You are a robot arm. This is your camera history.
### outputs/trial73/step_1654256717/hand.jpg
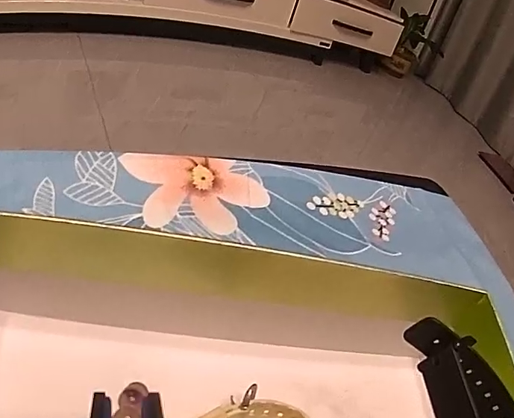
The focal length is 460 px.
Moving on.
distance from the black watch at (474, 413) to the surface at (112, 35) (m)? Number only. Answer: 1.720
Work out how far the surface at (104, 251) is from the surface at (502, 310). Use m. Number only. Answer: 0.364
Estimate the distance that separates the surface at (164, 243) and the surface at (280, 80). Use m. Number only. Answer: 1.640
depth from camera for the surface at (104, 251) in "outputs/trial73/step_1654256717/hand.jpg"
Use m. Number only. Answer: 0.181
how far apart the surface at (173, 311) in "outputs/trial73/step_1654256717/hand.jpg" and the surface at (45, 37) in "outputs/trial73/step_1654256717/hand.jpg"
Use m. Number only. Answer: 1.545
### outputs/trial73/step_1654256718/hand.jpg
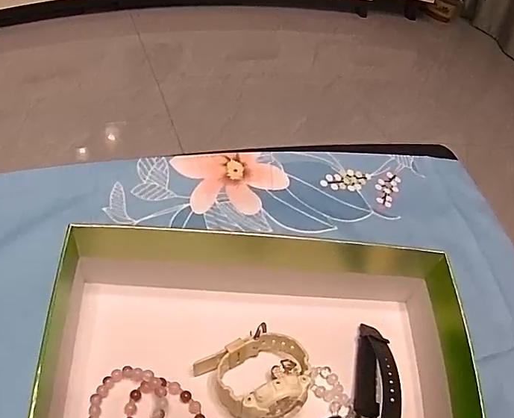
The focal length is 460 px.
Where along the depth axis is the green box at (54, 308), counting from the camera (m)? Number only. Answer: 0.241
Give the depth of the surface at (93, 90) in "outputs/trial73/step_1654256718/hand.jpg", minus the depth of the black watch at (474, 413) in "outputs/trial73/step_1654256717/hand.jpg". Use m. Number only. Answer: 1.119
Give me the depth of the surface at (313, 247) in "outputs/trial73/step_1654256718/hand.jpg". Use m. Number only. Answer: 0.313
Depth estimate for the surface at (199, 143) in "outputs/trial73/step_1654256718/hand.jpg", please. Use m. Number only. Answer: 1.168
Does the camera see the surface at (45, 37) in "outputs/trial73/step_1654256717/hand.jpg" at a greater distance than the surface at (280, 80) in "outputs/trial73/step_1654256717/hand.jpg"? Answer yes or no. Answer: no
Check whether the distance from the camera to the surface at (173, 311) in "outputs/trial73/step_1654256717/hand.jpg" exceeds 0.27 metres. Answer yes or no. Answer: no
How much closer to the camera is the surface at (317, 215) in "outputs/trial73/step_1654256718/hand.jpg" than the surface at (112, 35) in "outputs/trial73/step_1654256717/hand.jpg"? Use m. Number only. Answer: 1.150
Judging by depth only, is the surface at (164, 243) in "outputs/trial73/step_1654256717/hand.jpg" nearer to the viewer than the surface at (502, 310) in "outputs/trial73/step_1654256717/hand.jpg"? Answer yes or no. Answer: yes
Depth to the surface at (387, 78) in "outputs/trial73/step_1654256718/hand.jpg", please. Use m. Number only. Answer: 1.623
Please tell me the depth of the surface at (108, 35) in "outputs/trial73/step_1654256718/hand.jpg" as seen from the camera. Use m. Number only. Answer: 1.479
